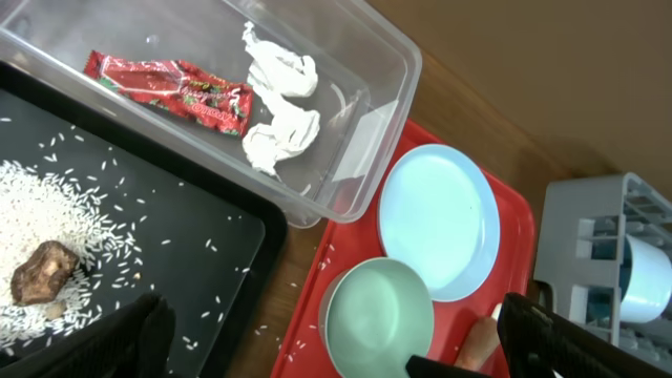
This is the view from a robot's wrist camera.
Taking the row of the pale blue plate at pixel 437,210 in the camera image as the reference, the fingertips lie below it.
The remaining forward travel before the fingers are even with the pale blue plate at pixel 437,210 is 29.8 cm.
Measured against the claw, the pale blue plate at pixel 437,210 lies right.
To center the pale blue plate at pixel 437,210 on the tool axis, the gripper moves 12.5 cm to the right and 13.6 cm down.
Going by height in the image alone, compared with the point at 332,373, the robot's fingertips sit higher.
